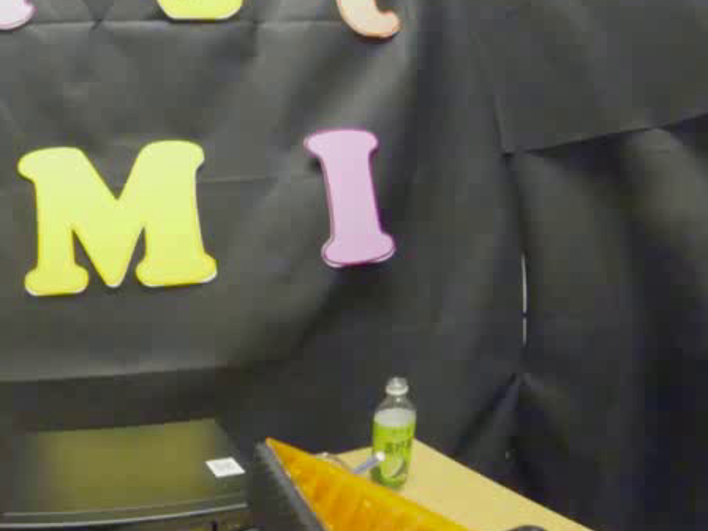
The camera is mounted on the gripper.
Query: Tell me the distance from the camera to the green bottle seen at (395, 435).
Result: around 655 mm
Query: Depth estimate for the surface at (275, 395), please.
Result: around 914 mm
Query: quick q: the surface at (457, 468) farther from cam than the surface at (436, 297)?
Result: no
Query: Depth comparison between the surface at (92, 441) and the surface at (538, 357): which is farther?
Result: the surface at (538, 357)
